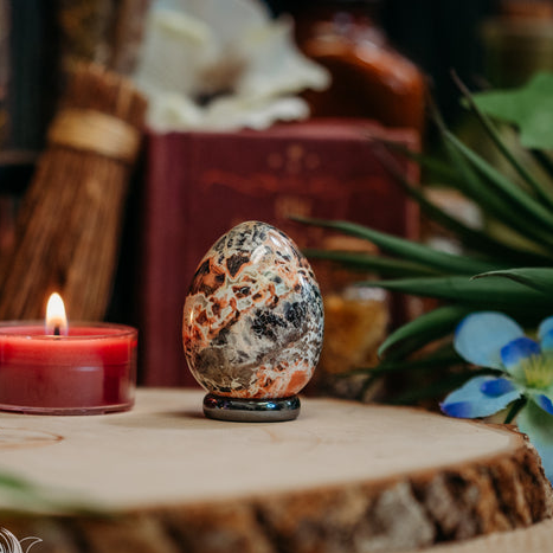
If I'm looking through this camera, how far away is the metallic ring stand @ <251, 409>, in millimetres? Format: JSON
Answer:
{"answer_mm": 323}
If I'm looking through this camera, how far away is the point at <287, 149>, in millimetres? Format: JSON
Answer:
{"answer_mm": 487}
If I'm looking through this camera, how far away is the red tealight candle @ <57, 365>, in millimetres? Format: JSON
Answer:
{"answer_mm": 328}
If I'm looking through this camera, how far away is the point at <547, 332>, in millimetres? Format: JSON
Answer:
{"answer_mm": 333}
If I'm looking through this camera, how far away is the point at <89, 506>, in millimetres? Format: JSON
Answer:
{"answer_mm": 244}
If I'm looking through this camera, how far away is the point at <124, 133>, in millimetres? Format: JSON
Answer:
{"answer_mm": 467}
